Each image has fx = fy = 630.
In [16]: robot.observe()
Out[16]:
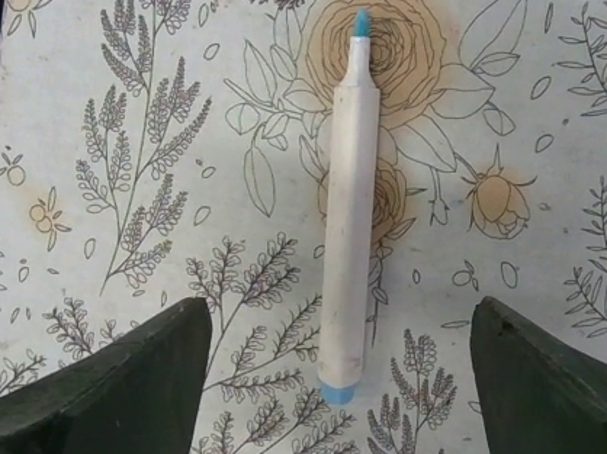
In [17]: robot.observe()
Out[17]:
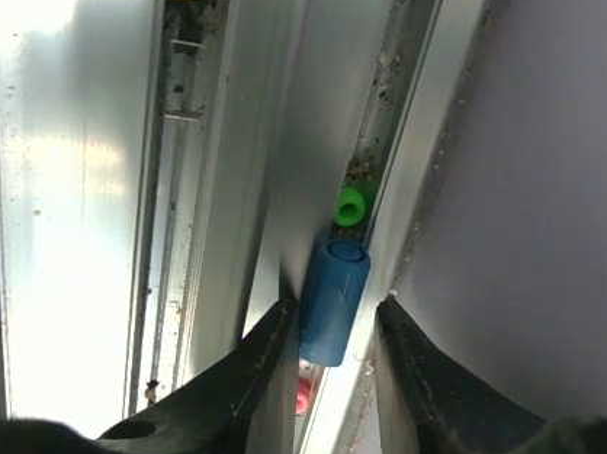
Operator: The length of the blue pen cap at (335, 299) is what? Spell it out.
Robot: Three centimetres.
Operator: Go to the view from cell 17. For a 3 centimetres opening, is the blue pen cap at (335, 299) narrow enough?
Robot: Yep.
